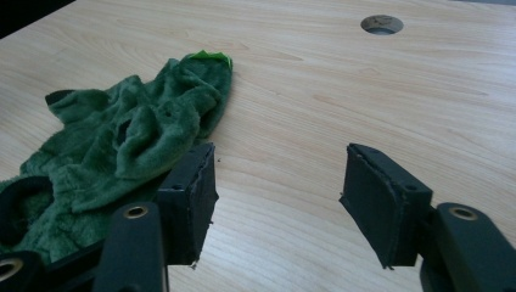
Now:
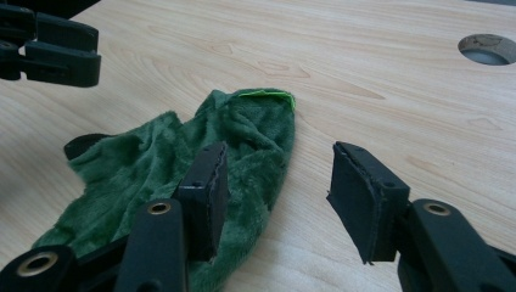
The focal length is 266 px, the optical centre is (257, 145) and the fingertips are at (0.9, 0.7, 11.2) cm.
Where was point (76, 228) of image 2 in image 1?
[56, 151]
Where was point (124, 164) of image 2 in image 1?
[96, 110]
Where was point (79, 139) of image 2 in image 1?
[58, 91]
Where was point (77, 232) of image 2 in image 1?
[58, 153]
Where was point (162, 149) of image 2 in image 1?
[126, 97]
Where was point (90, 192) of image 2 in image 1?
[68, 128]
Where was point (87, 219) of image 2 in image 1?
[65, 146]
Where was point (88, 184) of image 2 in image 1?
[65, 123]
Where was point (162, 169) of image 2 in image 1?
[126, 109]
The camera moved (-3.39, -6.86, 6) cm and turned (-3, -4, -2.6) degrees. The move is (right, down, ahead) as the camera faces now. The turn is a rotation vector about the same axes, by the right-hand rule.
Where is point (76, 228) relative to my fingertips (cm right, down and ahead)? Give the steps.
Match in image 1: (56, 151)
Lens distortion: small
Corrected for the turn = (56, 151) rotated by (3, 4, 2.6) degrees = (84, 129)
Shift in y = 129 - 228 = -99 px
Pixels from centre = 129 - 145 = -16 px
Depth = (focal length × move down - pixels from centre × move ahead) / shift = (266 × (-6.86) - (-16) × 6) / (-99) = (-1824.76 - (-96)) / (-99) = -1728.76 / (-99) = 17.5 cm
Right of the camera ≈ -12.1 cm
Down from the camera ≈ 5.5 cm
From the fingertips = (right, down, depth) - fingertips = (-12.1, 5.5, 17.5) - (0.9, 0.7, 11.2) = (-13.0, 4.8, 6.3) cm
Would the fingertips close on that exact spot? no
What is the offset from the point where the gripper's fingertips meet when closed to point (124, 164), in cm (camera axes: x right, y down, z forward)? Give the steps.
Match in image 1: (96, 110)
Lens distortion: small
Corrected for the turn = (96, 110) rotated by (3, 4, 2.6) degrees = (121, 91)
Shift in y = 91 - 164 = -73 px
Pixels from centre = 91 - 145 = -54 px
Depth = (focal length × move down - pixels from centre × move ahead) / shift = (266 × (-6.86) - (-54) × 6) / (-73) = (-1824.76 - (-324)) / (-73) = -1500.76 / (-73) = 20.6 cm
Right of the camera = (x - centre x) × depth / focal length = (124 - 257) × 20.6 / 266 = -10.3 cm
Down from the camera = (y - centre y) × depth / focal length = (164 - 145) × 20.6 / 266 = 1.5 cm
From the fingertips = (right, down, depth) - fingertips = (-10.3, 1.5, 20.6) - (0.9, 0.7, 11.2) = (-11.2, 0.8, 9.4) cm
Would the fingertips close on that exact spot? no
